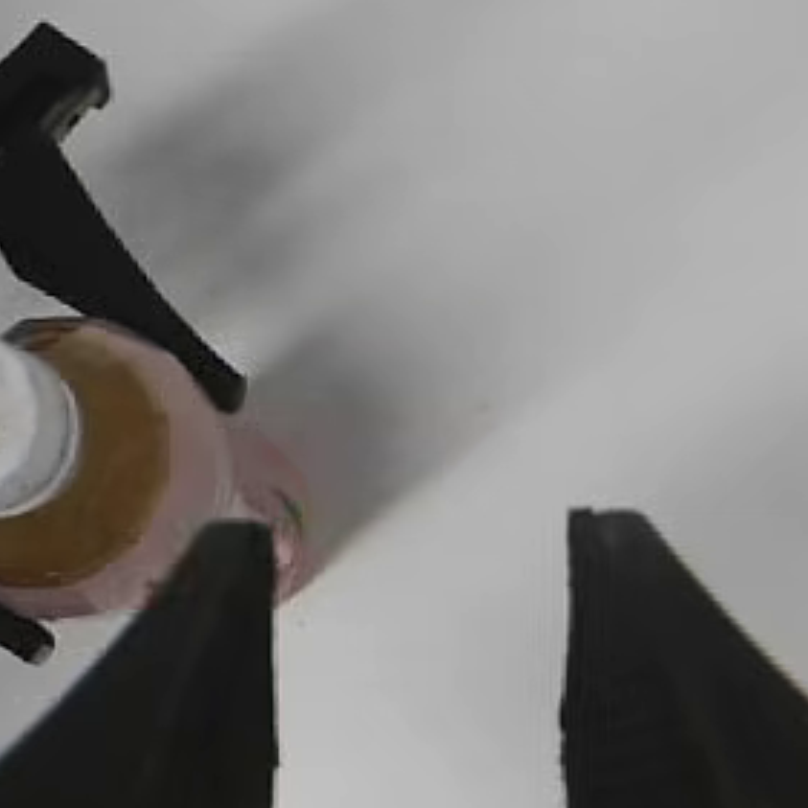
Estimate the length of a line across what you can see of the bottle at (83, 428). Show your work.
Actual size ≈ 5.8 cm
Endpoints: (73, 320), (100, 609)
Apparent size = √((100 − 73)² + (609 − 320)²) = 290 px
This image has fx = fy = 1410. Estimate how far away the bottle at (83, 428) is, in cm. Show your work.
Depth = focal length × actual size ÷ apparent size = 1410 × 5.8 ÷ 290 = 28.2 cm
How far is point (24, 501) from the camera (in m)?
0.24
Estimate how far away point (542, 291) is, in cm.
46.1
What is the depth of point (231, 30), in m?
0.49
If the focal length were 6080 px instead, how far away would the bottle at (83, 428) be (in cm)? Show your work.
Depth = focal length × actual size ÷ apparent size = 6080 × 5.8 ÷ 290 = 121.6 cm
